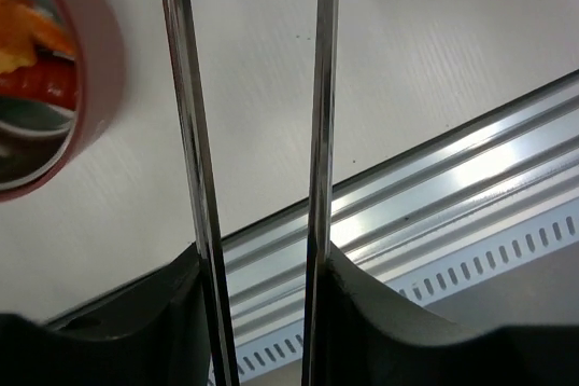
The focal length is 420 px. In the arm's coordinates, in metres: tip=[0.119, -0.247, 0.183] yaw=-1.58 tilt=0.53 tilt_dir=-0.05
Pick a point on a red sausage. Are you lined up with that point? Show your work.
Red sausage: pixel (47, 81)
Where the gripper would land: (259, 137)
Offset right in the picture ≈ -0.132 m
Offset up in the picture ≈ 0.046 m
Picture right, in the arm's axes = (cos(yaw), sin(yaw)) = (cos(-1.58), sin(-1.58)) = (-0.009, -1.000)
Picture up, in the arm's axes = (-sin(yaw), cos(yaw)) = (1.000, -0.009)
Move = offset right × picture right + offset up × picture up = -0.132 × (-0.009, -1.000) + 0.046 × (1.000, -0.009) = (0.047, 0.132) m
New position = tip + move = (0.119, -0.247) + (0.047, 0.132) = (0.166, -0.115) m
Distance to move = √(0.047² + 0.132²) = 0.140 m
Lined up (within 0.02 m)? 0.140 ≥ 0.02, so no
